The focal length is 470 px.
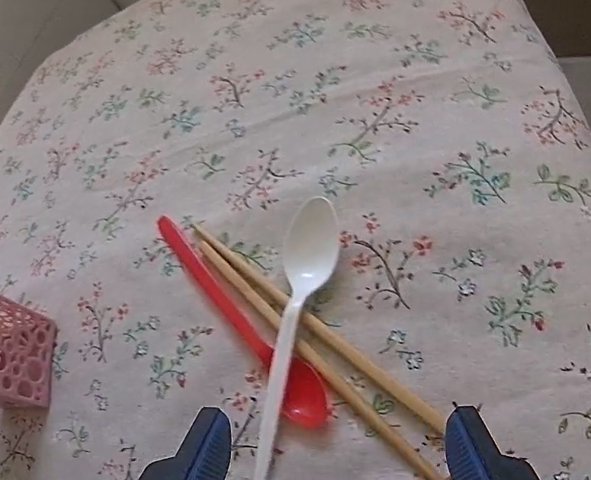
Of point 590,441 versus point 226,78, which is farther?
point 226,78

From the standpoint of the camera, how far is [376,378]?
22.1cm

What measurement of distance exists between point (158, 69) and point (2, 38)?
496 millimetres

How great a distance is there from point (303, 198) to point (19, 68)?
0.72 m

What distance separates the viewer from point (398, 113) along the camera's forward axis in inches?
11.93

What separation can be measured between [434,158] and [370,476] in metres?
0.18

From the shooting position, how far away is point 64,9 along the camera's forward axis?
81.8cm

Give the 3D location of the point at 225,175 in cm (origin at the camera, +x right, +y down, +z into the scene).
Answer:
(-5.1, -4.7, 33.3)

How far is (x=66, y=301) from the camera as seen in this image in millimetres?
330

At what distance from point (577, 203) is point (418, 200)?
0.306 feet

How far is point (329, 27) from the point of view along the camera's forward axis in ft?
1.23

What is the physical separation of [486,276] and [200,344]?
6.62 inches

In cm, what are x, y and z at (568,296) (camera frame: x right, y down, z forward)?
(13.8, 2.6, 20.8)

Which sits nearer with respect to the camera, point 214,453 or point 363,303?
point 214,453

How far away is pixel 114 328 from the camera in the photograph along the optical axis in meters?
0.30

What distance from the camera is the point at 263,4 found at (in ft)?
1.38

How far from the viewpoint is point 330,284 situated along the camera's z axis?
260 millimetres

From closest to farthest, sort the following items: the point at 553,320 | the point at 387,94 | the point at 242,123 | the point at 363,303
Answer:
the point at 553,320 < the point at 363,303 < the point at 387,94 < the point at 242,123

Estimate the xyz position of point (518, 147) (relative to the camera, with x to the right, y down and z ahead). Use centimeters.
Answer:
(13.3, -5.9, 25.7)

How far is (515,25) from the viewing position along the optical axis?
30.9cm

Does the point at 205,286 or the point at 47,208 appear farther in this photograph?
the point at 47,208

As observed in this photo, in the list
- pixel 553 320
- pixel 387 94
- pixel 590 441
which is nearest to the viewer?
pixel 590 441

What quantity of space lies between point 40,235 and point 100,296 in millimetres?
124
